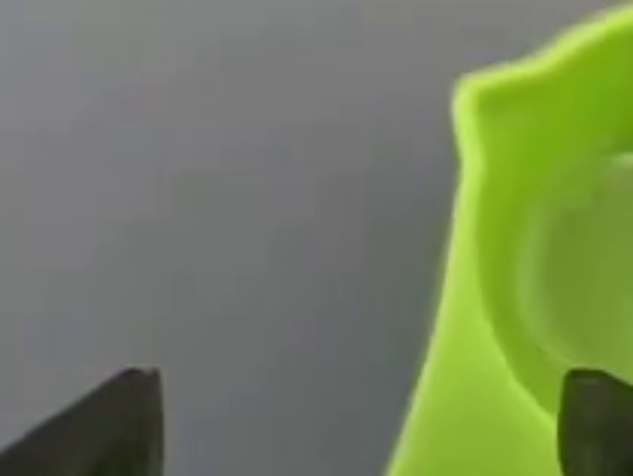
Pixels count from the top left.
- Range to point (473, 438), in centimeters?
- About 14.1 centimeters.
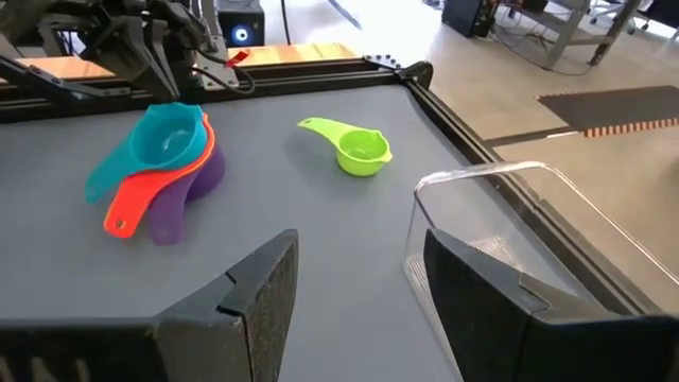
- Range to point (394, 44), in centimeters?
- About 297.9 centimeters.
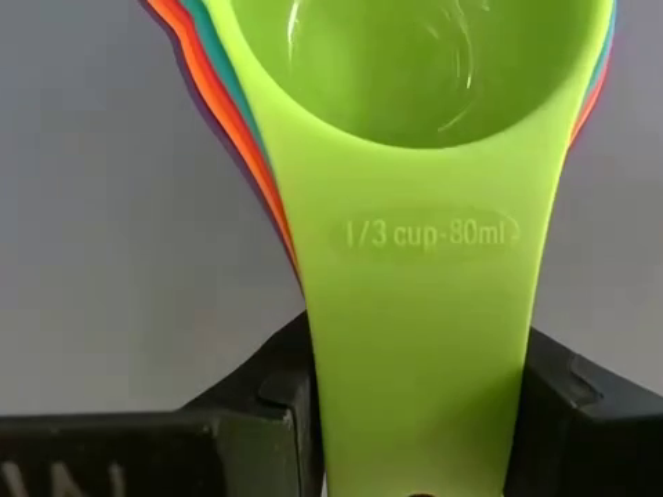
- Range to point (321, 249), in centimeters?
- About 6.6 centimeters.
